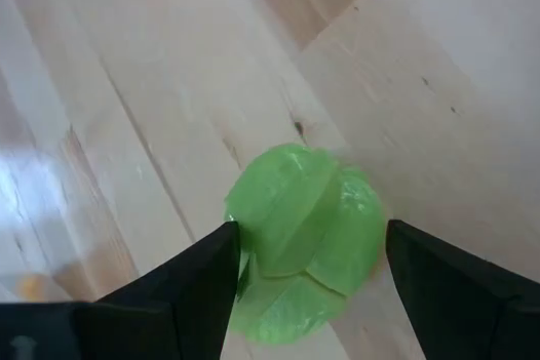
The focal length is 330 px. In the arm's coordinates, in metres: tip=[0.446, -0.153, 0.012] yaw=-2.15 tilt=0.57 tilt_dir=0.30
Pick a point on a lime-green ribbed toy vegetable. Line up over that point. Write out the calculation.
Lime-green ribbed toy vegetable: at (302, 200)
Spot straight below the gripper: (312, 236)
Error right in the picture ~ -0.002 m
Error up in the picture ~ 0.013 m
Picture right, in the arm's axes = (cos(yaw), sin(yaw)) = (cos(-2.15), sin(-2.15)) = (-0.547, -0.837)
Picture up, in the arm's axes = (-sin(yaw), cos(yaw)) = (0.837, -0.547)
Move = error right * picture right + error up * picture up = -0.002 * (-0.547, -0.837) + 0.013 * (0.837, -0.547) = (0.012, -0.005) m
Target = tip + move = (0.446, -0.153) + (0.012, -0.005) = (0.458, -0.158) m
Distance to move = sqrt(0.012**2 + (-0.005)**2) = 0.013 m
Already lined up (within 0.02 m)? 0.013 < 0.02, so yes
